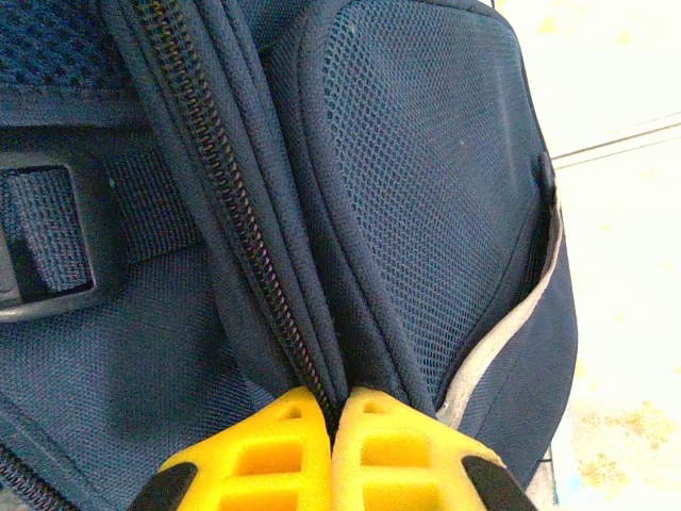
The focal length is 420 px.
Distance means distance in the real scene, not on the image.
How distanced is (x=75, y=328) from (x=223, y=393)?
0.04m

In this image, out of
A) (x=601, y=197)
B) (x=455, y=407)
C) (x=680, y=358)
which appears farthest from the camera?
(x=601, y=197)

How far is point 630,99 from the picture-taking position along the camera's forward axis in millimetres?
572

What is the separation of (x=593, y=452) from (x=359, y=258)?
0.67 metres

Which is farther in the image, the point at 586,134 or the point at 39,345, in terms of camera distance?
the point at 586,134

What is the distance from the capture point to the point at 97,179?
95 mm

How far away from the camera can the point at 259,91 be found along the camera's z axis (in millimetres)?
78

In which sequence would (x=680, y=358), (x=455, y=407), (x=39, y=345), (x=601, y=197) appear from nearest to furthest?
(x=39, y=345) → (x=455, y=407) → (x=680, y=358) → (x=601, y=197)

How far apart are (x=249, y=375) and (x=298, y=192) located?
0.05 meters

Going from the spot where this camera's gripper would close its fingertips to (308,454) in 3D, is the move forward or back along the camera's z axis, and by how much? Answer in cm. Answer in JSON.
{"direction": "back", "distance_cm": 2.8}

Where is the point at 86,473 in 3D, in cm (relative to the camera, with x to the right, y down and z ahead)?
(-6.0, 5.2, 9.9)

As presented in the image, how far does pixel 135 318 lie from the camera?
0.11m

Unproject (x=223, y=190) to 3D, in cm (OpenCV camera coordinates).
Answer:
(-2.1, -1.3, 7.9)

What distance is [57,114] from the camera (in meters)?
0.08

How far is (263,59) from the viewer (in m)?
0.08

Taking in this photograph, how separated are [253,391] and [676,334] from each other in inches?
25.52

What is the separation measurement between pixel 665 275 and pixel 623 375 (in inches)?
5.96

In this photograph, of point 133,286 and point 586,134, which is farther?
point 586,134

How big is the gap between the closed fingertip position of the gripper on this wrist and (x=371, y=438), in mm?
24

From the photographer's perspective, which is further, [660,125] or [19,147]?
[660,125]

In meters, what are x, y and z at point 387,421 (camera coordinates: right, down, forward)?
(0.009, 0.029, 0.074)

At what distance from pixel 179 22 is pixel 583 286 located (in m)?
0.71

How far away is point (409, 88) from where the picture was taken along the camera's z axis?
10.8 cm

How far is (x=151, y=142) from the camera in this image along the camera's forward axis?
101 mm

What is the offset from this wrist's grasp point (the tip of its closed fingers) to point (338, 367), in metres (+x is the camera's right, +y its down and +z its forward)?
(0.000, -0.012, -0.007)

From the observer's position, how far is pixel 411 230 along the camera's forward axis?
0.348ft

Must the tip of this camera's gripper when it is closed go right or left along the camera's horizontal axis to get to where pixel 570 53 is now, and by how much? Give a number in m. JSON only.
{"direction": "right", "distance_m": 0.284}
